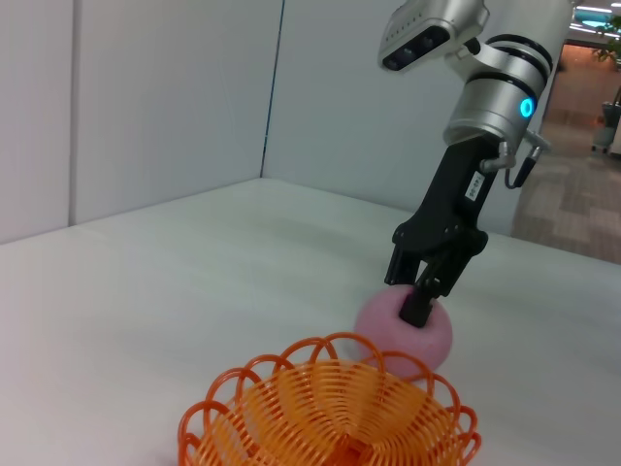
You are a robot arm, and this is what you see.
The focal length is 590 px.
Along the camera's viewing axis, the peach near (383,320) is 382 millimetres out.
Comparing how far the spot at (368,273) and the spot at (46,27) are from the camera, the farther is the spot at (368,273).
The distance between the camera and the spot at (24,222) comes out to 510 millimetres.
Looking at the spot at (293,399) and the spot at (471,140), the one further back is the spot at (471,140).
The picture puts the spot at (80,330) at a depth of 385 millimetres.
